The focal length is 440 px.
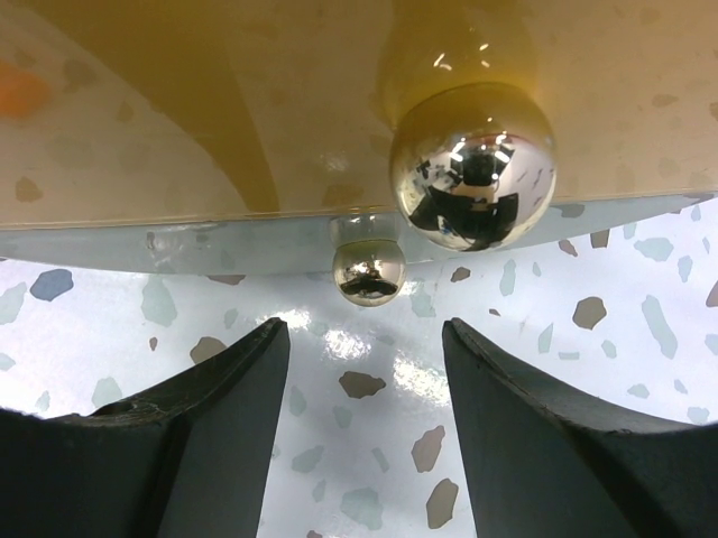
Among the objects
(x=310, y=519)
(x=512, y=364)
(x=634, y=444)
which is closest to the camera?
(x=634, y=444)

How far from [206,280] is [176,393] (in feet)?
0.354

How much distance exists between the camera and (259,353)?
113mm

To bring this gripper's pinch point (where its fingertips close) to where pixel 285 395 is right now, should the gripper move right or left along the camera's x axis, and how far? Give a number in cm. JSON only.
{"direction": "left", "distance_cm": 3.3}

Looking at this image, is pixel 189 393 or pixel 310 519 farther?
pixel 310 519

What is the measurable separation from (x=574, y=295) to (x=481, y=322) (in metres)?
0.050

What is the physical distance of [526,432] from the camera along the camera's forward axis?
0.074m

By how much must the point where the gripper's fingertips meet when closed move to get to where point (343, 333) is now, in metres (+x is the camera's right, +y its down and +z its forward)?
(-0.009, 0.007, 0.042)

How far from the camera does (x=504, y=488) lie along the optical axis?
0.281ft

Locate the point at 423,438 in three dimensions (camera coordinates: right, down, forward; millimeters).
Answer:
(24, 70, 189)

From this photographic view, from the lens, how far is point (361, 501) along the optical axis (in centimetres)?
18.0

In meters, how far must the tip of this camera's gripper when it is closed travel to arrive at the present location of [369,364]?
0.046

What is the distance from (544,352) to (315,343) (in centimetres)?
10.6

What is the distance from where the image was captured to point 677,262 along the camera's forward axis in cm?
22.5

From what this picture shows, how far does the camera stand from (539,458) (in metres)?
0.069

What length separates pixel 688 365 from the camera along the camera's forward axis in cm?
21.6

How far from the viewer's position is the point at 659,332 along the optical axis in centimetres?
21.7

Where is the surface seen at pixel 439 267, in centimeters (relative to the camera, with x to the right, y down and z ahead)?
(3.3, -0.4, 20.4)

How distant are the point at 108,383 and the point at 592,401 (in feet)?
0.563

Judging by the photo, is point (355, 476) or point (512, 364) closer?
point (512, 364)

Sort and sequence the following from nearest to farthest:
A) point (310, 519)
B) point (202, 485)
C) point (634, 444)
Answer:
1. point (634, 444)
2. point (202, 485)
3. point (310, 519)

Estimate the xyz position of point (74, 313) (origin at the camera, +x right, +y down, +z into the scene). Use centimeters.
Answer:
(-11.7, 1.5, 17.5)

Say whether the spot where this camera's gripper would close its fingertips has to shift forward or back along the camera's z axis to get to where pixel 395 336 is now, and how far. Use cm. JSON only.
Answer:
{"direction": "forward", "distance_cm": 4.5}

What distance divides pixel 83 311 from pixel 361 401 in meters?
0.119

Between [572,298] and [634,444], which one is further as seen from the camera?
[572,298]

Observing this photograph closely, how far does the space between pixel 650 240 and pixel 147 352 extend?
244mm

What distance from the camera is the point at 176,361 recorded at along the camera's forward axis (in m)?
0.178
